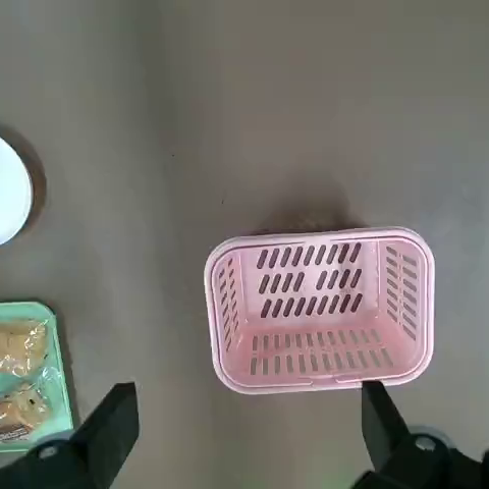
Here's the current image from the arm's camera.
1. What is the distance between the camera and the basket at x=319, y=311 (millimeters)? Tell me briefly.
The range from the camera to the basket at x=319, y=311 is 627 millimeters.
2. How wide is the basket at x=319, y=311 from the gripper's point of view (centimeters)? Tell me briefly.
Side to side, the width of the basket at x=319, y=311 is about 27.0 centimeters.
